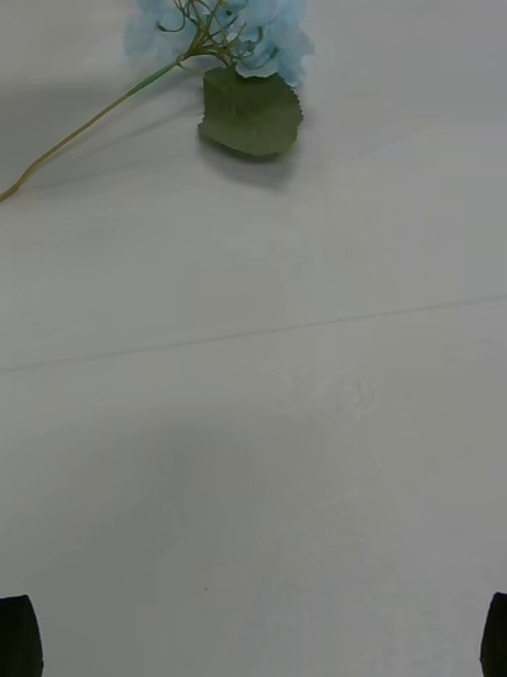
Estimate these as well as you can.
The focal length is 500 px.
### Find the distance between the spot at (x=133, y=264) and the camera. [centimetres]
38.8 centimetres

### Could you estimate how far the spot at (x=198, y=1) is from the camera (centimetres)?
41.8 centimetres

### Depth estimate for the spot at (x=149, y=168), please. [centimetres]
42.7 centimetres

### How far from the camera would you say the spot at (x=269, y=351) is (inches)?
13.7 inches

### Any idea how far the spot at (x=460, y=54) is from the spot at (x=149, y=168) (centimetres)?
29.3 centimetres

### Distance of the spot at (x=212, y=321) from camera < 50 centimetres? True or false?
true

